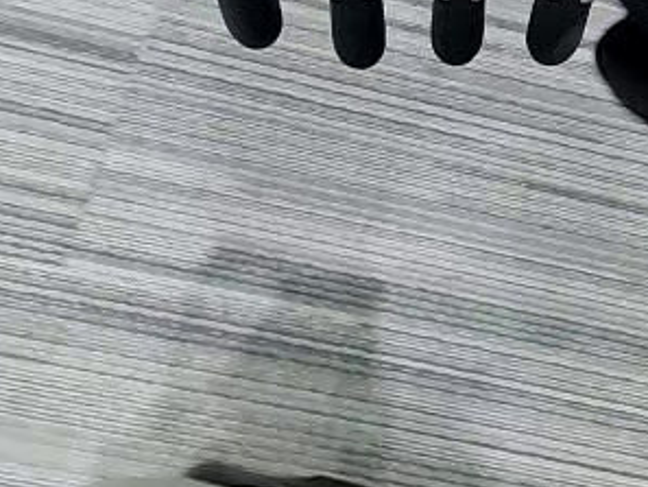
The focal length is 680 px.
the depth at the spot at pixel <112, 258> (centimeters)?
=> 56.9 centimetres
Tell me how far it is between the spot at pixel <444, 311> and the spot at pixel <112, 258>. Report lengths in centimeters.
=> 27.1 centimetres
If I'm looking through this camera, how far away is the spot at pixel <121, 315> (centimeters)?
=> 56.0 centimetres
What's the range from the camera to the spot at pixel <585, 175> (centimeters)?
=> 59.7 centimetres
